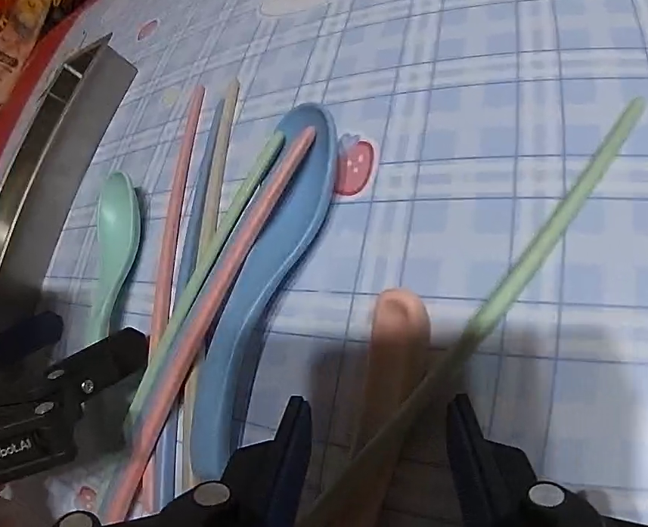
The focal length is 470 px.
Could you check which is nearer to the camera, the point at column 22, row 126 or the point at column 444, row 97?
A) the point at column 22, row 126 B) the point at column 444, row 97

B

How far does the camera sit from the point at column 596, row 473?
A) 2.4 cm B) 4.8 cm C) 9.8 cm D) 1.2 cm

C

Which is closest to the camera between the point at column 577, row 218 and the point at column 180, row 79?
A) the point at column 180, row 79 B) the point at column 577, row 218

B

I need to know which is nearer the camera, the point at column 494, row 512 or the point at column 125, row 296.
A) the point at column 125, row 296 B) the point at column 494, row 512

B

How far do you reckon the point at column 596, row 473 is from the point at column 444, row 97?
A) 8.5 cm B) 23.0 cm C) 14.0 cm

C

Now find how far the point at column 494, row 512 is from the point at column 180, row 79.
A) 14.6 cm B) 7.2 cm C) 29.7 cm D) 60.3 cm

C

Any idea how far the point at column 125, row 296 is from the point at column 577, row 218?
A) 40.7 cm B) 20.8 cm

B

